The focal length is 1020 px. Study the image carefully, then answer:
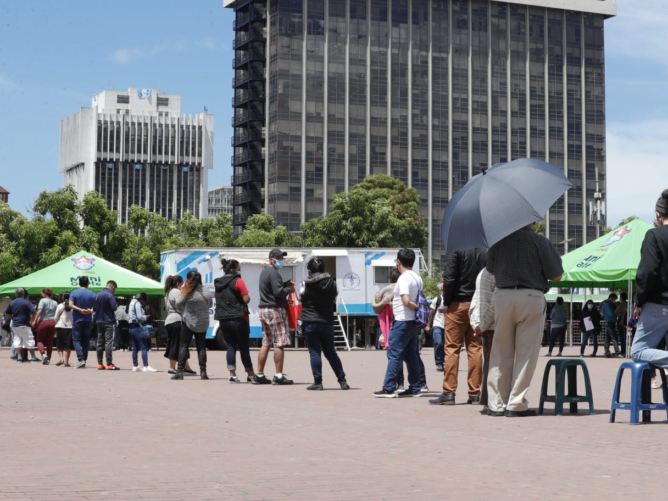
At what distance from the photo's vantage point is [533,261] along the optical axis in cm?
971

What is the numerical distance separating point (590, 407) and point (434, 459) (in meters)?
3.65

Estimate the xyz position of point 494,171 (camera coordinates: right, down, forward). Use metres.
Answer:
(1.60, -0.78, 10.13)

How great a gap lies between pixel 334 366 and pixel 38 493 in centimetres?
830

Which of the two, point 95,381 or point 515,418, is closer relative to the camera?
point 515,418

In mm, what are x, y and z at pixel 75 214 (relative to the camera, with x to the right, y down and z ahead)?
(-12664, -1763, 49938)

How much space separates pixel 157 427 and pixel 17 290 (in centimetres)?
1597

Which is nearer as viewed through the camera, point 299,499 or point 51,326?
point 299,499

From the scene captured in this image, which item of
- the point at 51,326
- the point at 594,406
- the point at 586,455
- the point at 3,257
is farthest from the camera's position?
the point at 3,257

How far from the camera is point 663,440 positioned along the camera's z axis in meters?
8.02

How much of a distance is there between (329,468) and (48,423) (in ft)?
12.9

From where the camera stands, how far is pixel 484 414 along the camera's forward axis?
10250mm

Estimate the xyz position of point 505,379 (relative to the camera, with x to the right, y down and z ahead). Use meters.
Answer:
(1.67, 1.26, 9.94)

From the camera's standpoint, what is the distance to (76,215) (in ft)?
166

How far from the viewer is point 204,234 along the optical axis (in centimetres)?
7263

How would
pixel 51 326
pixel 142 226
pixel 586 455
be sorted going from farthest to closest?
pixel 142 226, pixel 51 326, pixel 586 455

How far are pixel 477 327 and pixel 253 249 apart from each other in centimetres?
2251

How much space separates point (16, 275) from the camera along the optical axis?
48750 mm

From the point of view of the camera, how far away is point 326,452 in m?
7.54

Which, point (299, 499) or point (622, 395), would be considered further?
point (622, 395)

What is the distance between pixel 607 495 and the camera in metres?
5.72

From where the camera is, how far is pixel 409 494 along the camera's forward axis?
19.2 ft

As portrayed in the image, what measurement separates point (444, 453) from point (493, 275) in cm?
310
